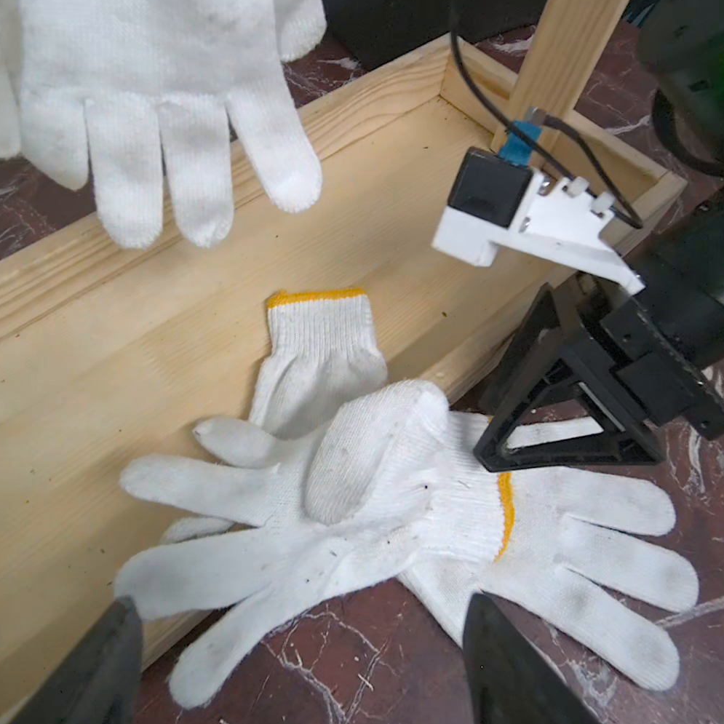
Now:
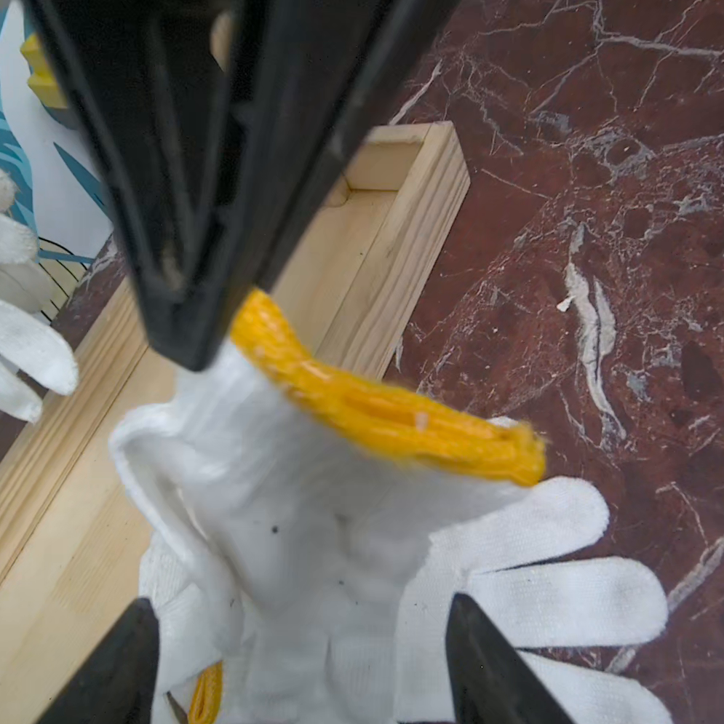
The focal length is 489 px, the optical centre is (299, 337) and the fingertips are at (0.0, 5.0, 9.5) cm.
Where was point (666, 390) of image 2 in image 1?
out of view
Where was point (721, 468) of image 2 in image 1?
out of view
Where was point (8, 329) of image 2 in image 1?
[269, 122]
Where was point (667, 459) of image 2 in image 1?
out of view
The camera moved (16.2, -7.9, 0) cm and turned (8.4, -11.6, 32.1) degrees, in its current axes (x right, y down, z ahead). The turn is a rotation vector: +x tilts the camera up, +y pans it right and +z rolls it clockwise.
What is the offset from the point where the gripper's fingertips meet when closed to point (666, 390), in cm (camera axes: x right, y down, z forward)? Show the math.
Match in image 1: out of view, so can't triangulate
Estimated depth ≈ 23.6 cm
Right of the camera ≈ 17.8 cm
Down from the camera ≈ 2.4 cm
Offset = (right, down, depth) - fingertips = (17.8, 2.4, 23.6) - (0.0, 5.0, 9.5) = (17.8, -2.6, 14.1) cm
Would closing now pinch that exact spot? no
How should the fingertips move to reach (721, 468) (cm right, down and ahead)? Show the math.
Match in image 1: out of view, so can't triangulate
Estimated depth ≈ 21.1 cm
Right of the camera ≈ 18.3 cm
Down from the camera ≈ 5.3 cm
Offset = (right, down, depth) - fingertips = (18.3, 5.3, 21.1) - (0.0, 5.0, 9.5) = (18.3, 0.3, 11.6) cm
Would closing now pinch that exact spot? no
